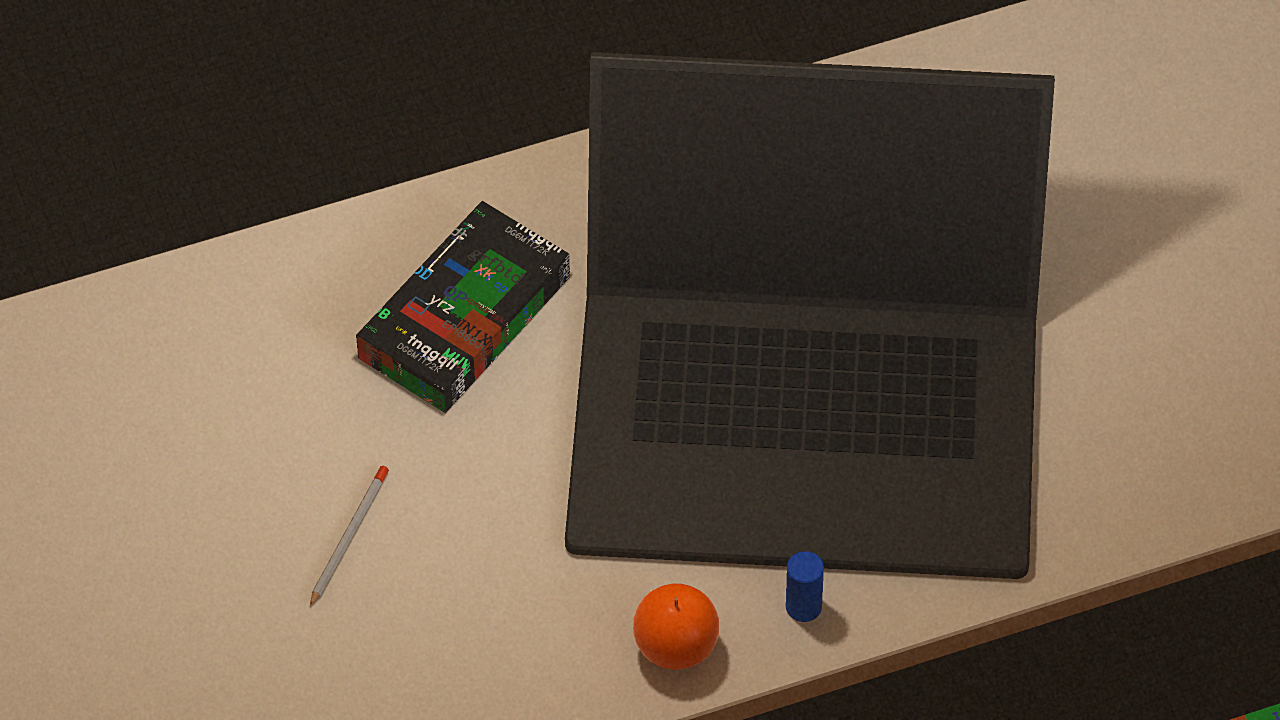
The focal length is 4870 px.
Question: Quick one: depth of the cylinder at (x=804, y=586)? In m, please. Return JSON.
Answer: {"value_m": 3.65}

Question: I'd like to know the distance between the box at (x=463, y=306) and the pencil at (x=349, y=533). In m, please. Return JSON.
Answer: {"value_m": 0.21}

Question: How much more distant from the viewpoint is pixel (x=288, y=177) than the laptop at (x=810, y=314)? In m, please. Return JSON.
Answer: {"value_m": 0.96}

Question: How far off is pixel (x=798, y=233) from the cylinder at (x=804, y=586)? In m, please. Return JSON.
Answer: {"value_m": 0.31}

